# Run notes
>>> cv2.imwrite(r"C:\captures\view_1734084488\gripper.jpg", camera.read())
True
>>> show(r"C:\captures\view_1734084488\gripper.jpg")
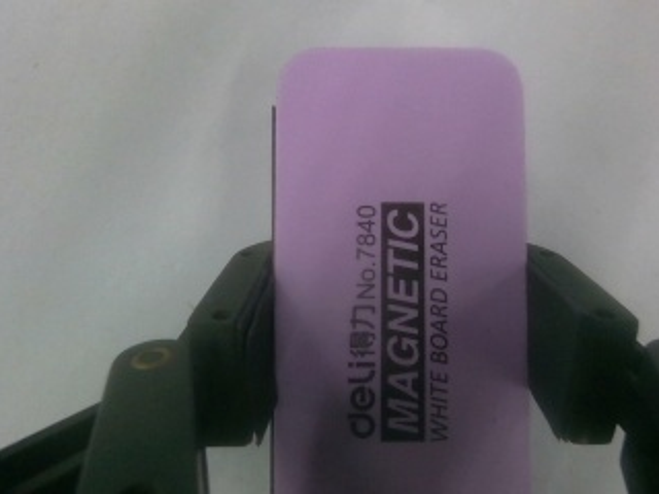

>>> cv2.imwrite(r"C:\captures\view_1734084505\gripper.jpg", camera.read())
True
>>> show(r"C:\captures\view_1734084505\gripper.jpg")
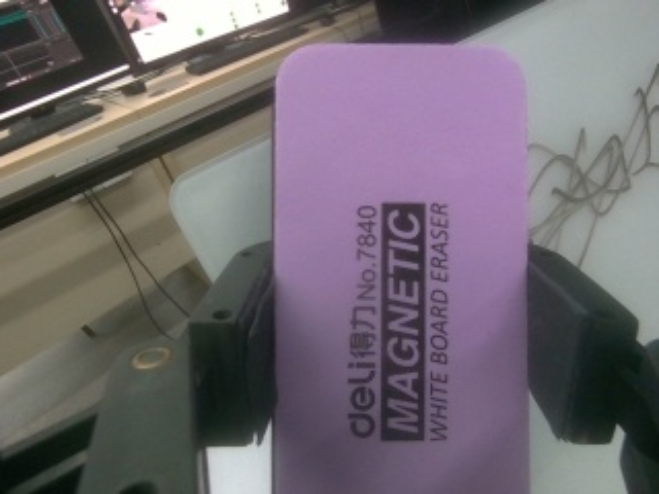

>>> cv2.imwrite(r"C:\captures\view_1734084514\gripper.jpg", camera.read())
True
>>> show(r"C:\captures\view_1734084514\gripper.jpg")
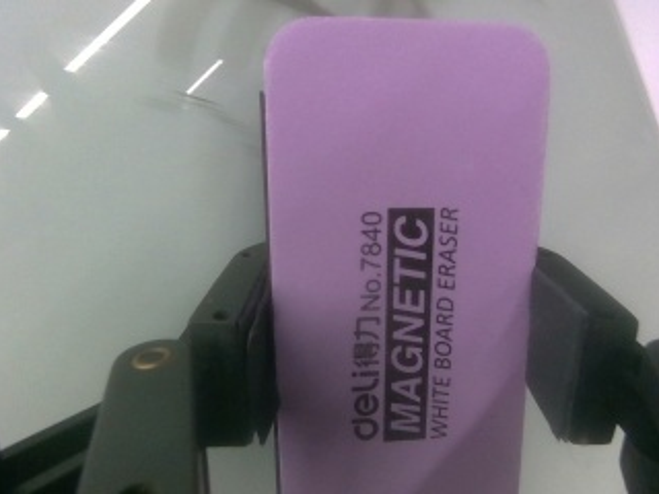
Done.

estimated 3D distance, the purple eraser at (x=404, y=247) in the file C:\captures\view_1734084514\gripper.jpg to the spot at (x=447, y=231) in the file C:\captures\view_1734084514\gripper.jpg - 0.3 inches
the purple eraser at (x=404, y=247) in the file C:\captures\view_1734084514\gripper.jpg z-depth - 3.2 inches
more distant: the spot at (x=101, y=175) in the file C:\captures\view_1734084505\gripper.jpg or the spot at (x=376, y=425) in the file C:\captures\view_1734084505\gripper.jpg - the spot at (x=101, y=175) in the file C:\captures\view_1734084505\gripper.jpg
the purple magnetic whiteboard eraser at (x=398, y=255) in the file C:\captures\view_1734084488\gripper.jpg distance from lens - 3.2 inches
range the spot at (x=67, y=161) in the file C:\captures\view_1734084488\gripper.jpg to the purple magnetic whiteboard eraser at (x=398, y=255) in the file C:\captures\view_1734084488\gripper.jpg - 3.6 inches
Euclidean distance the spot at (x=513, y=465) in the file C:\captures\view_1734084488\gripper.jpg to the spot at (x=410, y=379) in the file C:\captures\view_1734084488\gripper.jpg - 1.0 inches
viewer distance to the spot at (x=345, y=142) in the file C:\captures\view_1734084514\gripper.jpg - 3.1 inches
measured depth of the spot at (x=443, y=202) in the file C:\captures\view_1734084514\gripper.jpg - 3.2 inches
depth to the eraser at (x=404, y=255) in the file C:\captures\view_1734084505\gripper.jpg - 3.3 inches
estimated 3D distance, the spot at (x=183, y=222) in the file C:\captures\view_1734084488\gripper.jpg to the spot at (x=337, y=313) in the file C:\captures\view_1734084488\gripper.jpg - 2.2 inches
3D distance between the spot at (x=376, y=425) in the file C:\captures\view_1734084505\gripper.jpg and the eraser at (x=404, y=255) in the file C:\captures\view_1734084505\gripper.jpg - 1.3 inches
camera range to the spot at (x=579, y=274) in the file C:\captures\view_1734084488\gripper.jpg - 3.2 inches
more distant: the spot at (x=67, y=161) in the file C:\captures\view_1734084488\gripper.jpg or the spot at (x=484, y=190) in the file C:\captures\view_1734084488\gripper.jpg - the spot at (x=67, y=161) in the file C:\captures\view_1734084488\gripper.jpg
